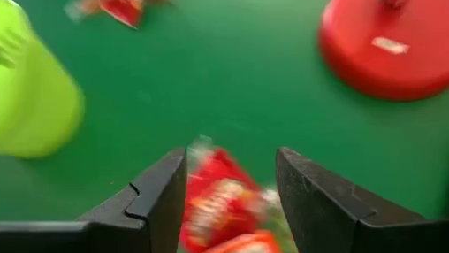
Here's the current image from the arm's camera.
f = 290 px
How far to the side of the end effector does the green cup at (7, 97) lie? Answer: 0.171 m left
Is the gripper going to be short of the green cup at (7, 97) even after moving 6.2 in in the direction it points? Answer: no
